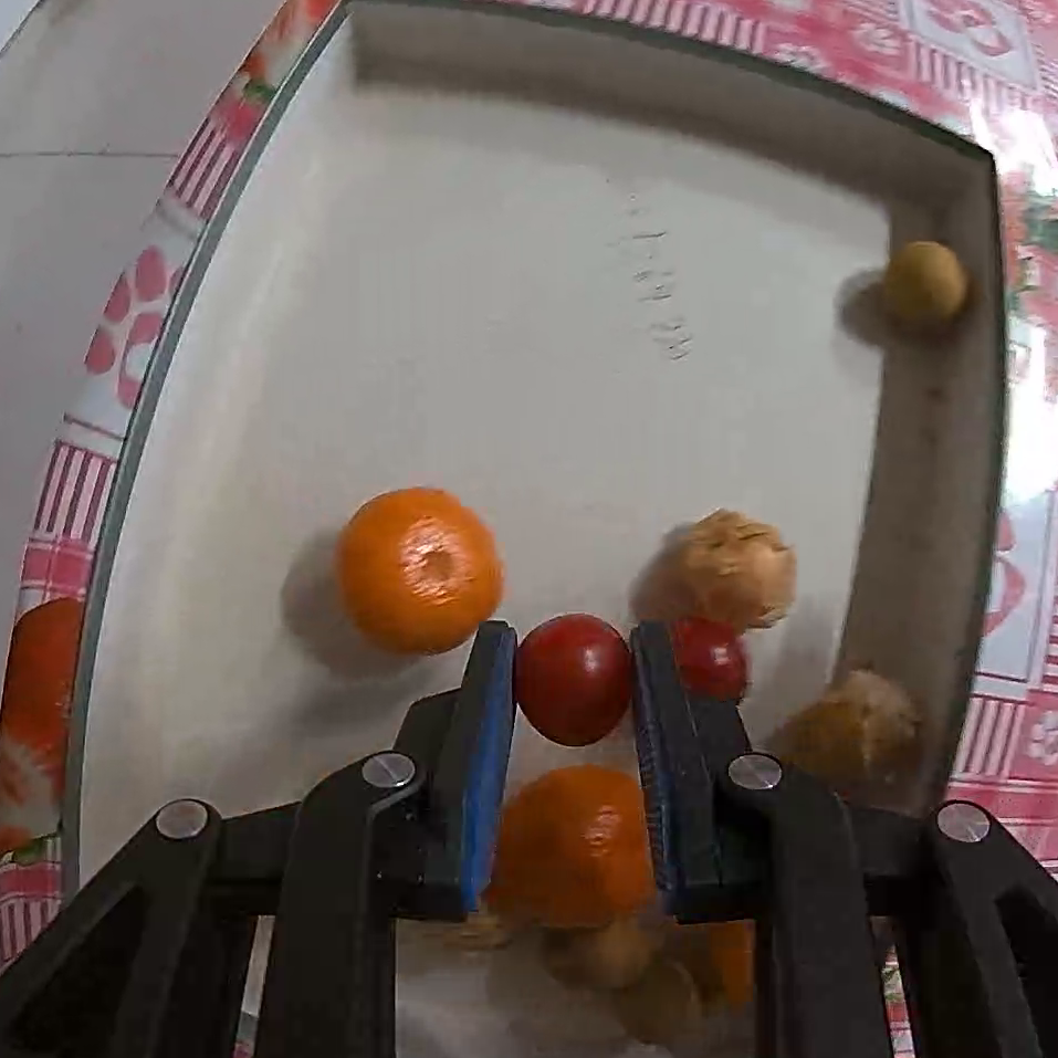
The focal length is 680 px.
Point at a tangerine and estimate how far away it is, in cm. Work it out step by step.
Pixel: (418, 569)
Endpoints: (403, 490), (435, 653)
Size in the image = √((435 - 403)² + (653 - 490)²) = 166 px
Real size ≈ 3.6 cm
Depth = focal length × real size / size in the image = 680 × 3.6 / 166 = 14.7 cm
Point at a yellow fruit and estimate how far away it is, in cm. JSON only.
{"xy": [925, 282], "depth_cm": 16.9}
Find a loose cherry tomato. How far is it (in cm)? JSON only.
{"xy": [712, 659], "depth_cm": 15.2}
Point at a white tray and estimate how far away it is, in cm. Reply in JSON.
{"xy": [932, 484], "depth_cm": 17.9}
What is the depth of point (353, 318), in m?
0.18
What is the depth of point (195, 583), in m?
0.17
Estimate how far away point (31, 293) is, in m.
0.79
